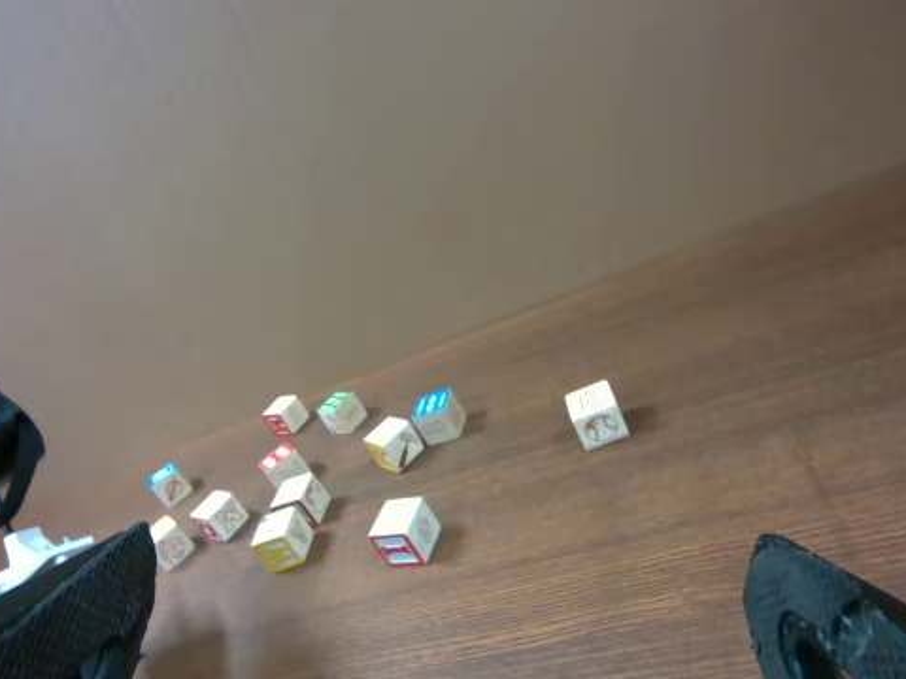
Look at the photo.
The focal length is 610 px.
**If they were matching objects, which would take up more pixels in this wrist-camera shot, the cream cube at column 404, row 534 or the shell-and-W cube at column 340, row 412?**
the cream cube

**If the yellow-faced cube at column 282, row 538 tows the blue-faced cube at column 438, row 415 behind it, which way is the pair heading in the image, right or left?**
left

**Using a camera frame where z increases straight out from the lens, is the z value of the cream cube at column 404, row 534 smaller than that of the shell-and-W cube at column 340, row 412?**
yes

